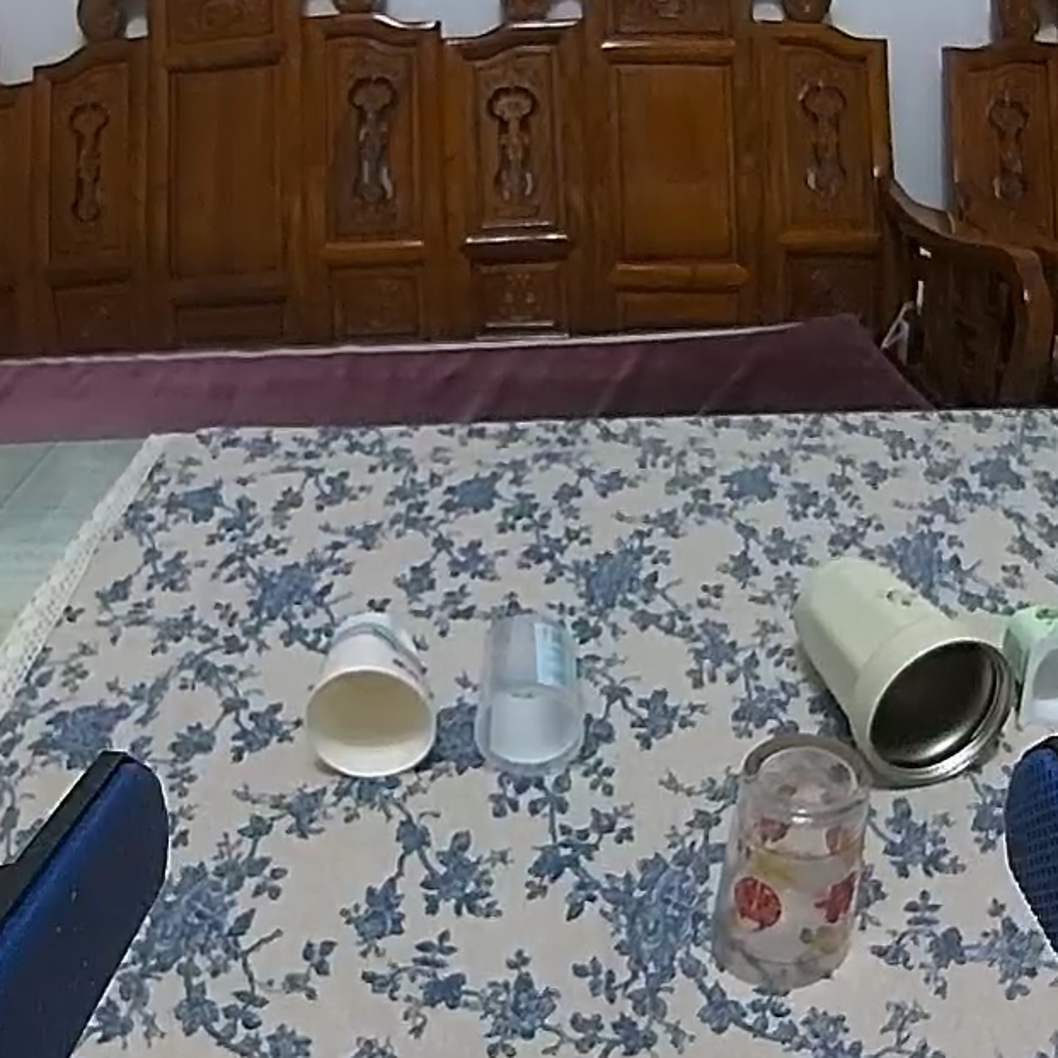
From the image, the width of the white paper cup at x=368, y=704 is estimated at 6.3 centimetres.
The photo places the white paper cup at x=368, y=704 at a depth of 54.3 centimetres.
